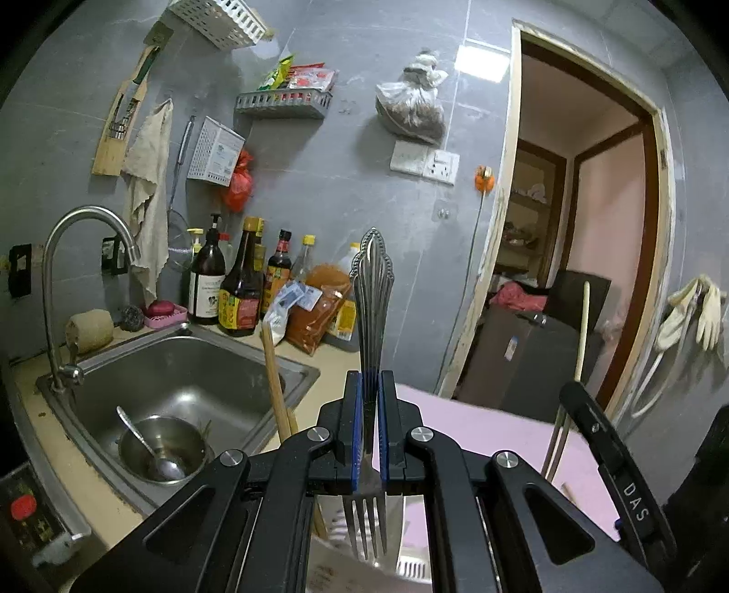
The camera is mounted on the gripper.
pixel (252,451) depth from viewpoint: 285 mm
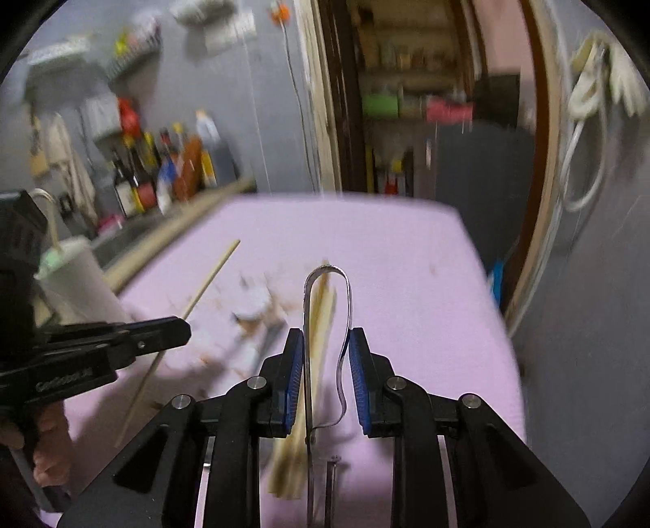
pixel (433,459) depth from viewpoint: 44 mm
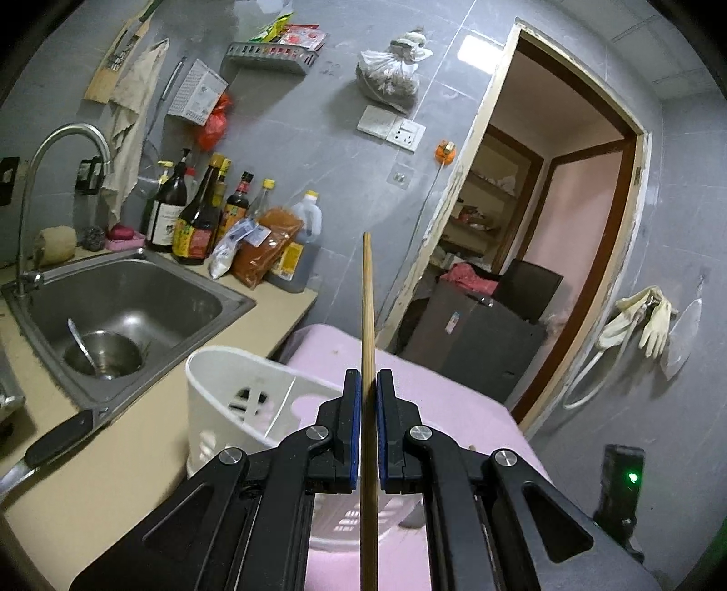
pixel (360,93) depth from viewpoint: 613 mm
